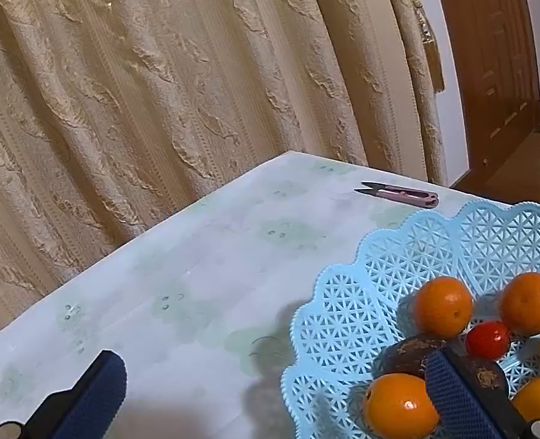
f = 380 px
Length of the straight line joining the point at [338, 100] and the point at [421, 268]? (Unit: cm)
64.4 centimetres.
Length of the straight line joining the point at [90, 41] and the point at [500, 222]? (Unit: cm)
68.2 centimetres.
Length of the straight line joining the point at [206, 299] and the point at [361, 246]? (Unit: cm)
16.7 centimetres.
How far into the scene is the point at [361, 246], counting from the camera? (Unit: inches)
9.5 inches.
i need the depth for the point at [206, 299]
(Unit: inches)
13.5 inches.
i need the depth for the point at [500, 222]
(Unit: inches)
8.8 inches.
